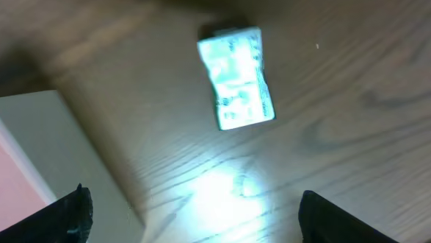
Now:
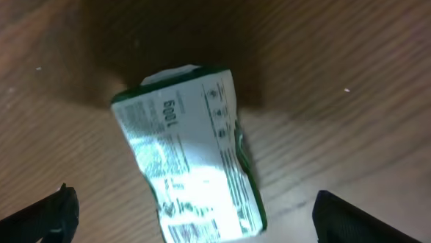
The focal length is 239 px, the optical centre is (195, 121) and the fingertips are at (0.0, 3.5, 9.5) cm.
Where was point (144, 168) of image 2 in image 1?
[212, 78]
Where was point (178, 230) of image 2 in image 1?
[228, 115]
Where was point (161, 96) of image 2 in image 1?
[225, 38]
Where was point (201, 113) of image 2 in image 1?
[246, 47]
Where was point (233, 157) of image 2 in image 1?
[261, 71]
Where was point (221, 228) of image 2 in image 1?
[253, 113]
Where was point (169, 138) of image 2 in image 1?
[229, 60]
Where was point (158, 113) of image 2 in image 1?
[223, 46]
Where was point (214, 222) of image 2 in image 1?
[249, 110]
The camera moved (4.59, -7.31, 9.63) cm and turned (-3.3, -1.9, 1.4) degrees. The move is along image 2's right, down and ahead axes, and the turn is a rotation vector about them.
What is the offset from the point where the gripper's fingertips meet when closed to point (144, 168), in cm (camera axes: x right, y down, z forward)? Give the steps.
In image 1: (212, 78)
Lens distortion: small
Corrected for the turn = (212, 78) rotated by (3.3, 1.9, -1.4) degrees = (219, 63)
Disparity in y = 63 - 168 = -105 px
Pixels from centre = 63 - 121 = -58 px
Depth = (focal length * move down - pixels from centre * move ahead) / disparity = (239 * (-7.31) - (-58) * 9.63) / (-105) = (-1747.09 - (-558.54)) / (-105) = -1188.55 / (-105) = 11.3 cm
Right of the camera = (x - centre x) * depth / focal length = (144 - 195) * 11.3 / 239 = -2.4 cm
Down from the camera = (y - centre y) * depth / focal length = (168 - 121) * 11.3 / 239 = 2.2 cm
From the fingertips = (right, down, depth) - fingertips = (-2.4, 2.2, 11.3) - (0.0, 3.5, 9.5) = (-2.4, -1.3, 1.8) cm
If I closed now, would that point be between the fingertips? no
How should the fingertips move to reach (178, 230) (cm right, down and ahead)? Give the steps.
In image 1: (228, 115)
Lens distortion: small
Corrected for the turn = (228, 115) rotated by (3.3, 1.9, -1.4) degrees = (236, 100)
Disparity in y = 100 - 230 = -130 px
Pixels from centre = 100 - 121 = -21 px
Depth = (focal length * move down - pixels from centre * move ahead) / disparity = (239 * (-7.31) - (-21) * 9.63) / (-130) = (-1747.09 - (-202.23)) / (-130) = -1544.86 / (-130) = 11.9 cm
Right of the camera = (x - centre x) * depth / focal length = (178 - 195) * 11.9 / 239 = -0.8 cm
Down from the camera = (y - centre y) * depth / focal length = (230 - 121) * 11.9 / 239 = 5.4 cm
From the fingertips = (right, down, depth) - fingertips = (-0.8, 5.4, 11.9) - (0.0, 3.5, 9.5) = (-0.8, 1.9, 2.4) cm
If I closed now, would that point be between the fingertips? no
